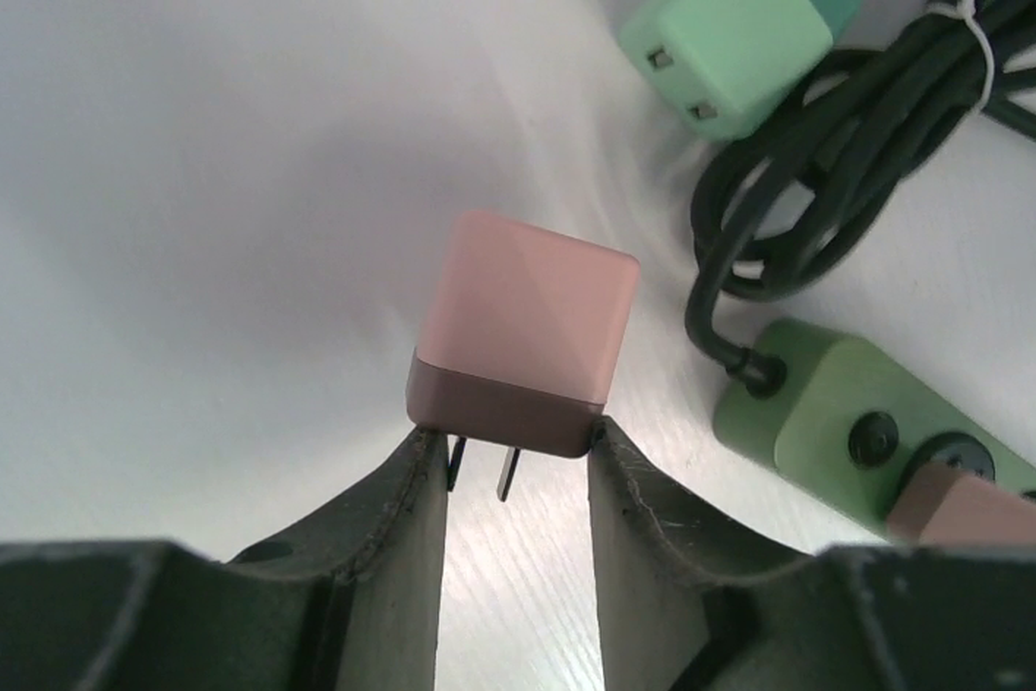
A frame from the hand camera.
Operator: Would sliding the pink cube plug located at <523, 330> rightward in the image start closing the horizontal gap to the green power strip located at <820, 390>?
Robot: yes
Operator: Suppose a robot labels objects in order along a horizontal pass, and the green power strip located at <820, 390> gets a later label than the pink cube plug located at <523, 330>. Did it start at the left or right?
Robot: left
